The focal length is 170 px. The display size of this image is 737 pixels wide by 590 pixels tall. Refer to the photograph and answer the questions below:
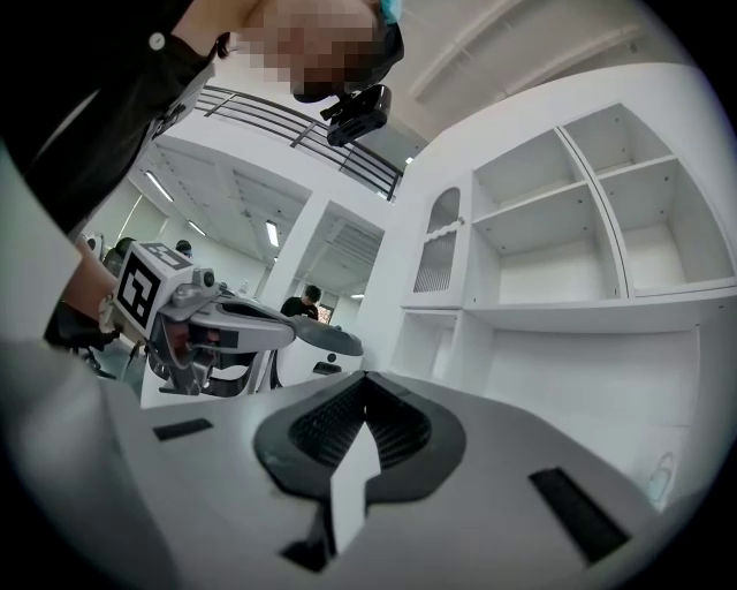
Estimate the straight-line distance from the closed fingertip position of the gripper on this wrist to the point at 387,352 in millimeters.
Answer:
1068

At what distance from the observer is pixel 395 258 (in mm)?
1527

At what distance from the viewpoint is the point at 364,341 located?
144.9 cm

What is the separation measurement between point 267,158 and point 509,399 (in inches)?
104.52

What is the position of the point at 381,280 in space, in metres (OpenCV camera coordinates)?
(0.096, -0.079, 1.626)

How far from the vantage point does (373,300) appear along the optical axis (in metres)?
1.617

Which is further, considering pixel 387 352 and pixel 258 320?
pixel 387 352

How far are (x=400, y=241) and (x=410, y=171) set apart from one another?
1.301 m

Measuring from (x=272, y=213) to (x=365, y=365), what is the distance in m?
2.985

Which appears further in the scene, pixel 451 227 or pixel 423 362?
pixel 423 362

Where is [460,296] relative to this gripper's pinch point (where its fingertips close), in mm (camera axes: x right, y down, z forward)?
(274, -30, 383)

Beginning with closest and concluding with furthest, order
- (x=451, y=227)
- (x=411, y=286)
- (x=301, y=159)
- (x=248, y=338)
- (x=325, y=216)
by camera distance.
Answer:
(x=248, y=338), (x=451, y=227), (x=411, y=286), (x=301, y=159), (x=325, y=216)

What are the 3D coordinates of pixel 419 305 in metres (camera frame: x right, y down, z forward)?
(0.181, 0.064, 0.635)

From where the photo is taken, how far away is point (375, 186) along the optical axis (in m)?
2.301

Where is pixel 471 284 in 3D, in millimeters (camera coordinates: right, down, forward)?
(321, -16, 512)

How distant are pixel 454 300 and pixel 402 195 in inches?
75.80

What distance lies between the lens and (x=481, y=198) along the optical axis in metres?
0.623

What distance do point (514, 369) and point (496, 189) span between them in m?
0.773

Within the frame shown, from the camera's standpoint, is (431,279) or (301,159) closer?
(431,279)

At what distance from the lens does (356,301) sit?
595.9 centimetres

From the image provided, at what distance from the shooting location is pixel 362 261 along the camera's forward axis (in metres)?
3.469

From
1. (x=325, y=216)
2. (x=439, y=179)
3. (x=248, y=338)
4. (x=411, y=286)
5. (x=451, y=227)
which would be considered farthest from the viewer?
(x=325, y=216)

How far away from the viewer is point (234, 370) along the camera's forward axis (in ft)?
2.241

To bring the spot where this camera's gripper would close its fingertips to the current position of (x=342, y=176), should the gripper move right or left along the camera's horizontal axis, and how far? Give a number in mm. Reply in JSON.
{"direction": "left", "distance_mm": 340}

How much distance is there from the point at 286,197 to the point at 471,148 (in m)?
2.425

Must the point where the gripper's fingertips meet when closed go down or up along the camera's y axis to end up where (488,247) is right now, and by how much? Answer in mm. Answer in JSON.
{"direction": "up", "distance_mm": 216}

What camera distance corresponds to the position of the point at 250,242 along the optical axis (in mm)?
4196
